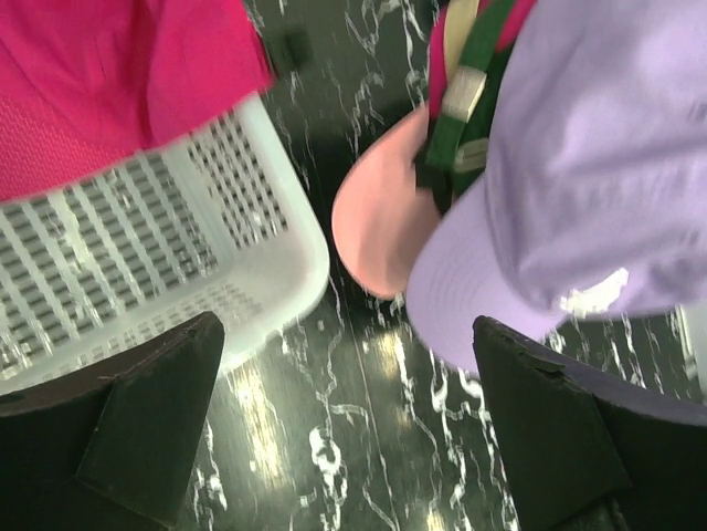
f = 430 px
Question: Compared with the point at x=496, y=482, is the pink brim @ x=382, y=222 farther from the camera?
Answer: No

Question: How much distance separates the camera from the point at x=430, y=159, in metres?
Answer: 0.254

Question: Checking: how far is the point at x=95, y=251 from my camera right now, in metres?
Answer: 0.297

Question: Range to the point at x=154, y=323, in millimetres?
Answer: 296

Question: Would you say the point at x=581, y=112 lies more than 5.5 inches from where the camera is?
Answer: Yes

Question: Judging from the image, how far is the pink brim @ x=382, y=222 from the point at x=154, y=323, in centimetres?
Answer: 17.6

